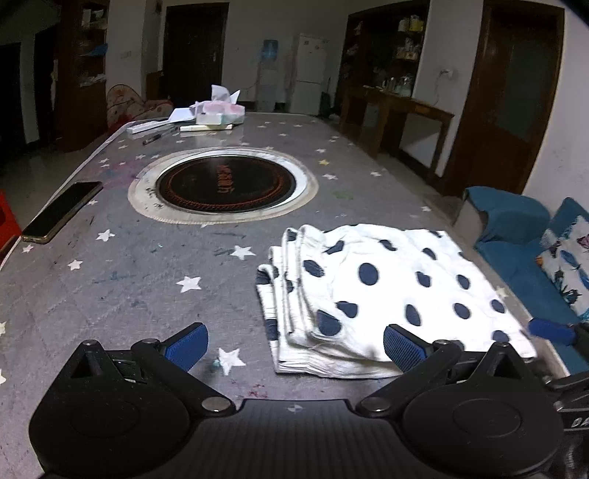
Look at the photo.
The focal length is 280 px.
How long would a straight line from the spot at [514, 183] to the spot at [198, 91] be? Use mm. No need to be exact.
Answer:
Approximately 4591 millimetres
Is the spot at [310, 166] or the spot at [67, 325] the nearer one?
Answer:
The spot at [67, 325]
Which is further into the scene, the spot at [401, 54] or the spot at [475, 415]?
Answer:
The spot at [401, 54]
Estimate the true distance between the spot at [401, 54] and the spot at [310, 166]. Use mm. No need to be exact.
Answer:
Approximately 3335 millimetres
